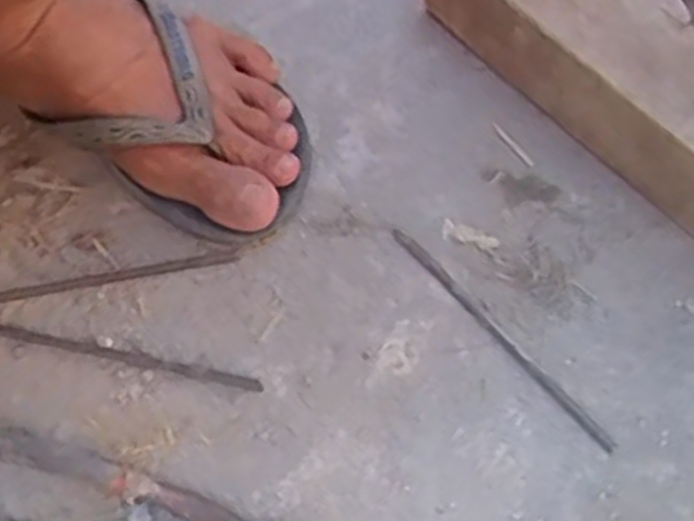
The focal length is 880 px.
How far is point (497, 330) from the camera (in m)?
0.483
